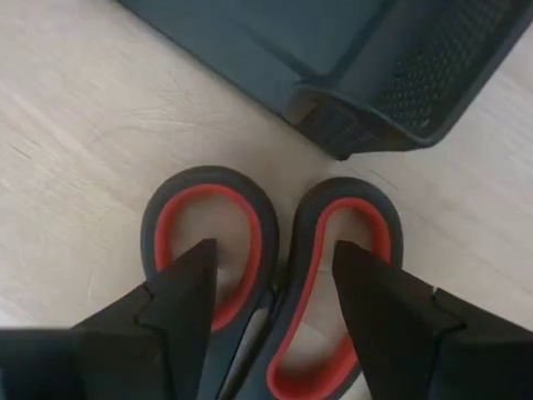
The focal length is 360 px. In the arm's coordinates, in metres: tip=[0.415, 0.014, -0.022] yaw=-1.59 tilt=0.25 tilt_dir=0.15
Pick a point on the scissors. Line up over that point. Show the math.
Scissors: at (273, 250)
Spot straight below the gripper: (280, 260)
Offset right in the image ≈ -0.003 m
Offset up in the image ≈ 0.008 m
Image right, in the arm's axes = (cos(yaw), sin(yaw)) = (cos(-1.59), sin(-1.59)) = (-0.019, -1.000)
Image up, in the arm's axes = (-sin(yaw), cos(yaw)) = (1.000, -0.019)
Move = offset right · image right + offset up · image up = -0.003 · (-0.019, -1.000) + 0.008 · (1.000, -0.019) = (0.008, 0.003) m
Goal = tip + move = (0.415, 0.014) + (0.008, 0.003) = (0.423, 0.017) m
Distance to move = √(0.008² + 0.003²) = 0.009 m
Lined up already (within 0.02 m)? 0.009 < 0.02, so yes
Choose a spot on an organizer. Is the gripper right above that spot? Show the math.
Organizer: at (369, 67)
Spot straight below the gripper: (280, 260)
Offset right in the image ≈ 0.021 m
Offset up in the image ≈ 0.052 m
Image right, in the arm's axes = (cos(yaw), sin(yaw)) = (cos(-1.59), sin(-1.59)) = (-0.019, -1.000)
Image up, in the arm's axes = (-sin(yaw), cos(yaw)) = (1.000, -0.019)
Move = offset right · image right + offset up · image up = 0.021 · (-0.019, -1.000) + 0.052 · (1.000, -0.019) = (0.052, -0.022) m
Goal = tip + move = (0.415, 0.014) + (0.052, -0.022) = (0.467, -0.008) m
Distance to move = √(0.052² + (-0.022)²) = 0.056 m
Lined up (within 0.02 m)? 0.056 ≥ 0.02, so no
